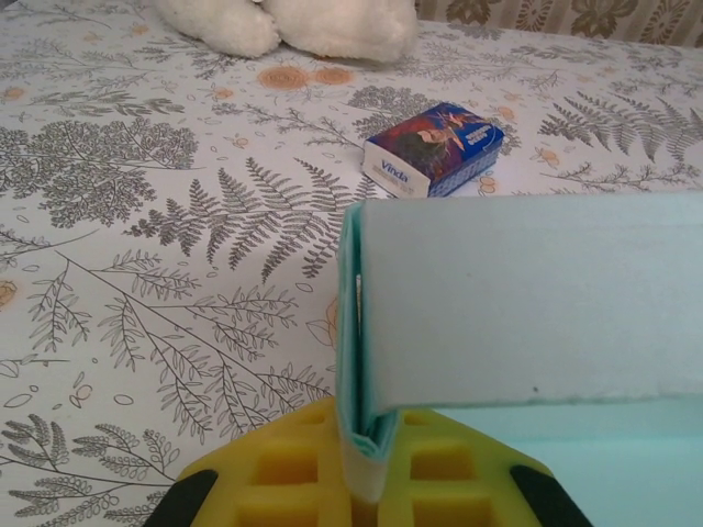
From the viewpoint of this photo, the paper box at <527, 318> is 56 mm away.
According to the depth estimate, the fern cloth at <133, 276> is 208 mm from the camera.
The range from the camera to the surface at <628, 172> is 295 mm.
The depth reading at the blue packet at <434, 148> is 245 mm.
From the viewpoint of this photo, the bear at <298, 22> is 339 mm away.
